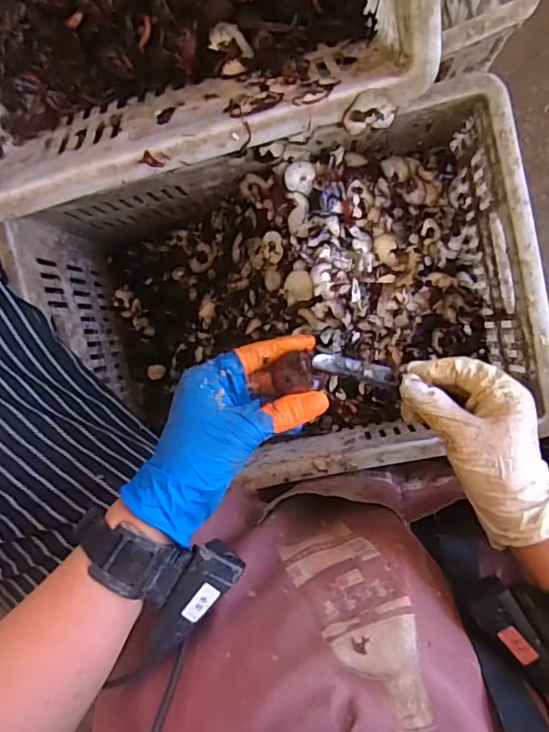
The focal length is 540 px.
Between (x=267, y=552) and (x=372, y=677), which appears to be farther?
(x=267, y=552)

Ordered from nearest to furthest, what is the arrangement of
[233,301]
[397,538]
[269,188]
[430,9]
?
[430,9]
[397,538]
[269,188]
[233,301]

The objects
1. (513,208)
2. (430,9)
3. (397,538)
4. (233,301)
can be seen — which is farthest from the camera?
(233,301)

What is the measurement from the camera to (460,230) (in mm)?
574

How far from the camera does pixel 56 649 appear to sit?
0.992ft

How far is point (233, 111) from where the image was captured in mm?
376

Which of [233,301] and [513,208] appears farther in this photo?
[233,301]

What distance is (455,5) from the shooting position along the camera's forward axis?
1.817ft

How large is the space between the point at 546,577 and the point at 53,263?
1.729 feet

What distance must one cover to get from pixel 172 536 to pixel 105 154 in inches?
10.46

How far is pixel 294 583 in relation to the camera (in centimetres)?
37.2

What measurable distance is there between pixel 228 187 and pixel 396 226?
17.7 centimetres

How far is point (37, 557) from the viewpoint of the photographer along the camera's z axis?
39.7cm

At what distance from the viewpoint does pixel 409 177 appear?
559mm

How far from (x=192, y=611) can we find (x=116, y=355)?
1.408ft

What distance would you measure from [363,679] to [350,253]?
0.36 m

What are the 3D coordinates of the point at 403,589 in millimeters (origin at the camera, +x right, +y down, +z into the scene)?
(86, 149, 354)

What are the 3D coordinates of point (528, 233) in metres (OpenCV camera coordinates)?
(0.217, -0.113, 0.455)

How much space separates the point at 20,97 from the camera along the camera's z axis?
456 millimetres

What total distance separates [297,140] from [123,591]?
1.247ft

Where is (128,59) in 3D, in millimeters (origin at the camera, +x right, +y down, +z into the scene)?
(-118, -248, 441)

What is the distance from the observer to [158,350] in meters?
0.70
